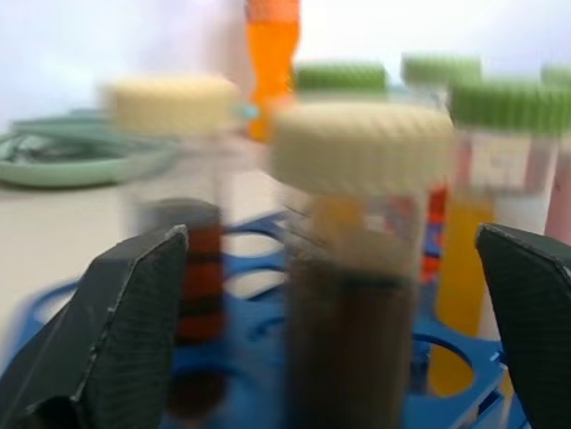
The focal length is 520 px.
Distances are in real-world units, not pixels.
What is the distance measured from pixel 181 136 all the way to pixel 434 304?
0.102 m

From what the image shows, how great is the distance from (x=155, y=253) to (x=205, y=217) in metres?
0.064

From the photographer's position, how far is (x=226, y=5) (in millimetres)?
610

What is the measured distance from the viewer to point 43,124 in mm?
466

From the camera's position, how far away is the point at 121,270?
2.91 inches

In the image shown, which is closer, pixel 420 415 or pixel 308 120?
pixel 308 120

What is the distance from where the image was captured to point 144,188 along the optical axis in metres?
0.153

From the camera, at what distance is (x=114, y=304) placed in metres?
0.067

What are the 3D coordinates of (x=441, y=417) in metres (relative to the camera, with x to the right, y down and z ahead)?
(0.039, 0.051, 0.130)

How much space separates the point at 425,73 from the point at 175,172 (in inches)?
5.45

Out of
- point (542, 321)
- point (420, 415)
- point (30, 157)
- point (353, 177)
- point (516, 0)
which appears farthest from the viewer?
point (516, 0)

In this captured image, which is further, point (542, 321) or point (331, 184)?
point (331, 184)

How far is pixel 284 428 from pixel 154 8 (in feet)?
1.816

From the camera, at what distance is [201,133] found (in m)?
0.138

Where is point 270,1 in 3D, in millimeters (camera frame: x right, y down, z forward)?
(-17, -234, 555)

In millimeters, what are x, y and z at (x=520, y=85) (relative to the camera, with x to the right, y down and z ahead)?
(67, -37, 144)

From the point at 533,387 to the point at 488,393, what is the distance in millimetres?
67

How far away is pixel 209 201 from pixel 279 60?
0.467m

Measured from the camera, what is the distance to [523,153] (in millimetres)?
147

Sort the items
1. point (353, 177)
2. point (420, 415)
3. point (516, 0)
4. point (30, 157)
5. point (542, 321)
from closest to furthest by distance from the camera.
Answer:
point (542, 321) < point (353, 177) < point (420, 415) < point (30, 157) < point (516, 0)

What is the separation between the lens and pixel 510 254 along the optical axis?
0.292ft

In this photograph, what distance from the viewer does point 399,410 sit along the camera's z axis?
0.122 metres

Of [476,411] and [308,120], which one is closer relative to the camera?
[308,120]
